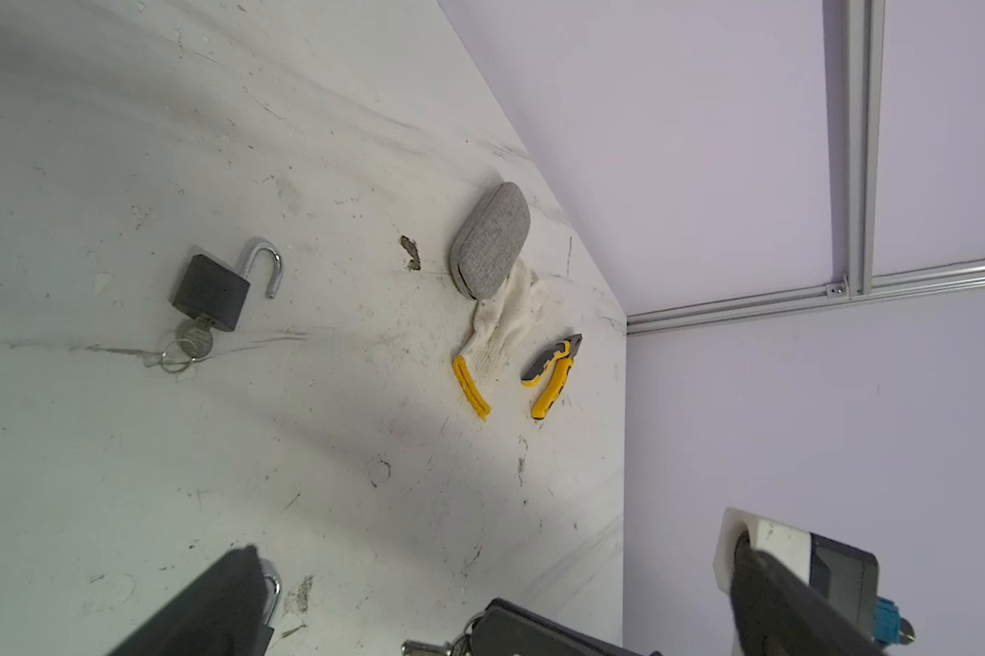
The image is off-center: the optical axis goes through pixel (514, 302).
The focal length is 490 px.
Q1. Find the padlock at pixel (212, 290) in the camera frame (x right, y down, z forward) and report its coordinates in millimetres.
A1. (-155, -5, 262)

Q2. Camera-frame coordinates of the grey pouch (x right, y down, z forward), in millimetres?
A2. (-14, -53, 479)

